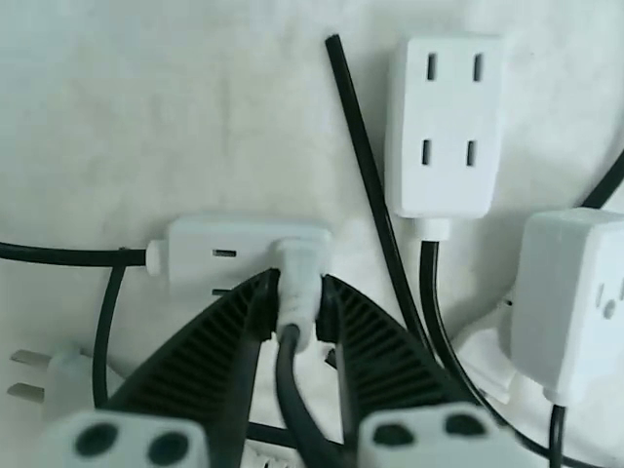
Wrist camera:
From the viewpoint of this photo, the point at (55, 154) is 15 centimeters away.
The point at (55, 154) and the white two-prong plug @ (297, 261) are 9 centimeters apart.
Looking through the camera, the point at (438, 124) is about 12 centimeters away.
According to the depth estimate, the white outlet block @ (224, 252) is 15 centimeters from the camera.
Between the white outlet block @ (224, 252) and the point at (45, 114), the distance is 8 centimeters.
